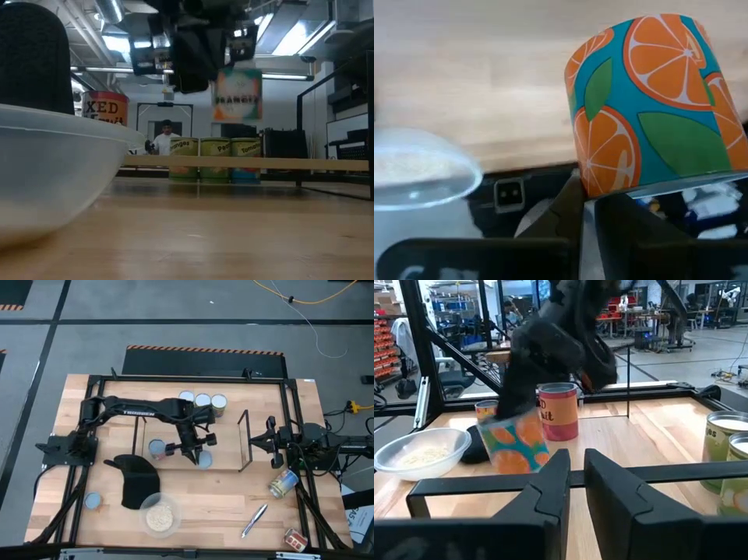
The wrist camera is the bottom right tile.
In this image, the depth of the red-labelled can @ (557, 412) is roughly 43.1 centimetres.
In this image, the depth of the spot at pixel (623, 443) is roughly 42.9 centimetres.
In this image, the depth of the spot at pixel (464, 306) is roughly 434.2 centimetres.
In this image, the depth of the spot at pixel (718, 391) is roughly 71.2 centimetres.
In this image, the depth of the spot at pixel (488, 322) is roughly 243.5 centimetres.
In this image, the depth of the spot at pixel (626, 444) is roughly 42.5 centimetres.
